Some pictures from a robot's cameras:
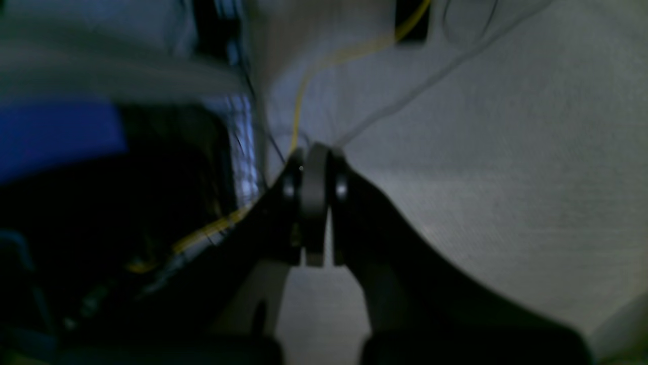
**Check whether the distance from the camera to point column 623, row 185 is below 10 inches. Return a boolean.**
False

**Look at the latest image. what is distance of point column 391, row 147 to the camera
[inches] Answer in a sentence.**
The depth at point column 391, row 147 is 29.5 inches.

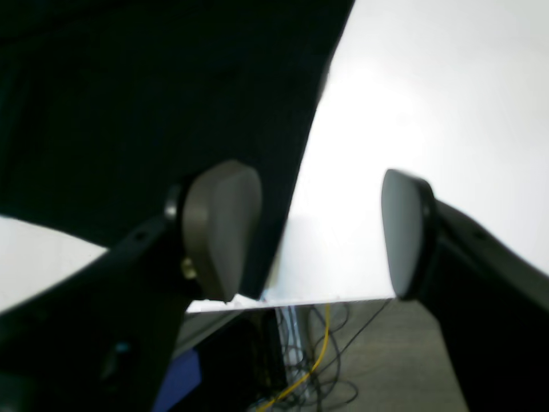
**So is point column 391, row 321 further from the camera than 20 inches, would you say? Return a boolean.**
True

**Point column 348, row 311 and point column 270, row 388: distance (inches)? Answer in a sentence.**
The estimated distance from point column 270, row 388 to point column 348, row 311 is 12.4 inches.

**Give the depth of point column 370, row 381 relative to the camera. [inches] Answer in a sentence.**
In this image, the depth of point column 370, row 381 is roughly 32.8 inches.

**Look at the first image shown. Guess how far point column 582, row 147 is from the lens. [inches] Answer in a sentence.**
The estimated depth of point column 582, row 147 from the camera is 29.6 inches.

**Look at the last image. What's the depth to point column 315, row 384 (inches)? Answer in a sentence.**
By my estimate, point column 315, row 384 is 34.7 inches from the camera.

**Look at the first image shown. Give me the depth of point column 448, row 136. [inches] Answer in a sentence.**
Point column 448, row 136 sits 29.1 inches from the camera.

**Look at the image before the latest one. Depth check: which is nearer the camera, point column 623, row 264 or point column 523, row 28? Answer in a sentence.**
Measured from the camera, the closer of point column 623, row 264 and point column 523, row 28 is point column 523, row 28.

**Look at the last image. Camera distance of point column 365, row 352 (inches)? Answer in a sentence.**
The depth of point column 365, row 352 is 32.9 inches.

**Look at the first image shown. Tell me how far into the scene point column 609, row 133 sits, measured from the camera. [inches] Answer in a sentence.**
Measured from the camera, point column 609, row 133 is 29.1 inches away.

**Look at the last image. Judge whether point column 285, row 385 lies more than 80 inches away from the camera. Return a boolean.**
False

